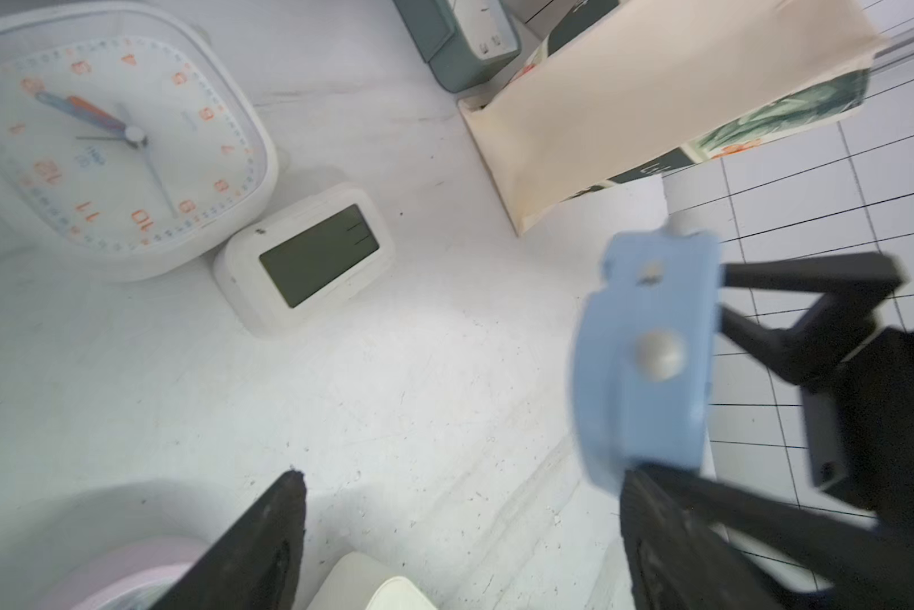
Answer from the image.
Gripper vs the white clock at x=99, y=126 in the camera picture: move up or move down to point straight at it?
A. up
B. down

A.

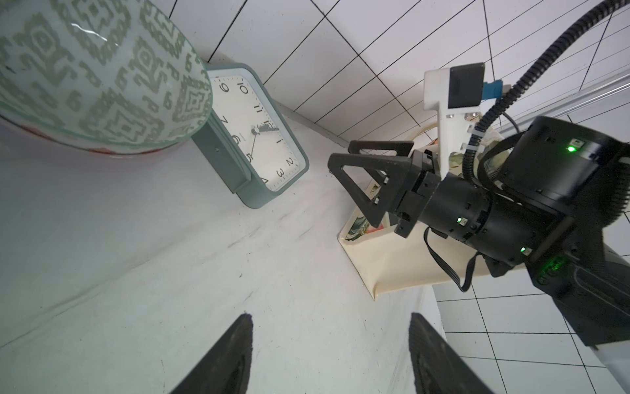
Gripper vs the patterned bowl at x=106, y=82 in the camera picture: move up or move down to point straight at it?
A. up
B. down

A.

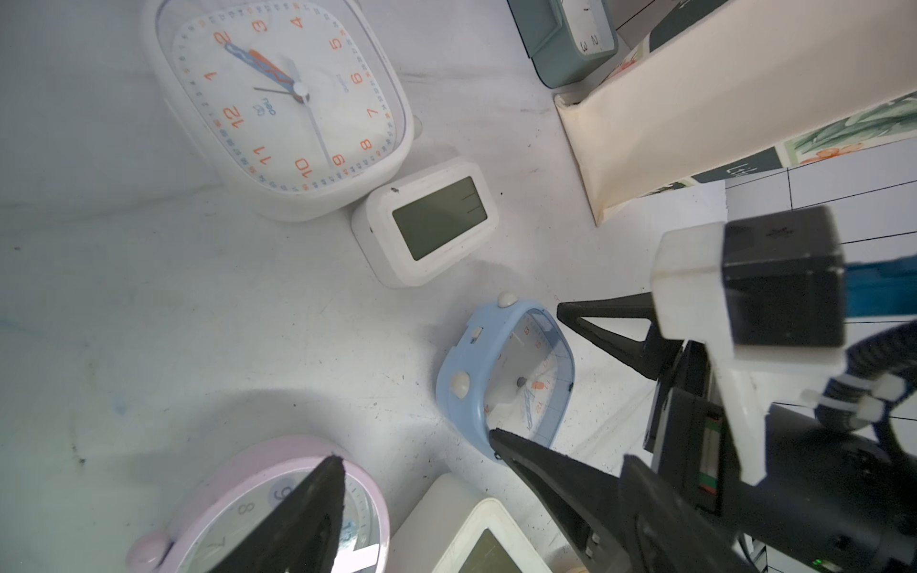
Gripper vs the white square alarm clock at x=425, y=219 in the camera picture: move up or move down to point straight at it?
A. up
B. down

A.

